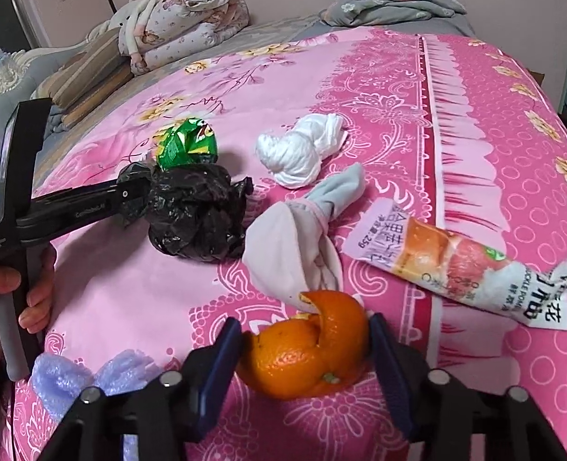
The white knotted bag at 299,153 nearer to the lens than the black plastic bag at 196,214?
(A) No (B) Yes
(A) No
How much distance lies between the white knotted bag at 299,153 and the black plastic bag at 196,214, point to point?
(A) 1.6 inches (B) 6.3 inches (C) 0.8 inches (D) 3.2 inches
(D) 3.2 inches
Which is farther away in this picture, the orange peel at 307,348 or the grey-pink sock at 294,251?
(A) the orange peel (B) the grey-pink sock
(B) the grey-pink sock
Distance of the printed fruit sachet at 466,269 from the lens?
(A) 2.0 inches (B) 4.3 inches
(B) 4.3 inches
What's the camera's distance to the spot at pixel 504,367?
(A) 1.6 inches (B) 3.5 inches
(B) 3.5 inches
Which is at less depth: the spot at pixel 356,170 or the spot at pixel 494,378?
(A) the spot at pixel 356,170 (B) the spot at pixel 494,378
(B) the spot at pixel 494,378
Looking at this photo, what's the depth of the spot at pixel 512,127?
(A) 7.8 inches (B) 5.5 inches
(A) 7.8 inches
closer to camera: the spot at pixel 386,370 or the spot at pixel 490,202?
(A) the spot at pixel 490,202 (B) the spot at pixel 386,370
(B) the spot at pixel 386,370
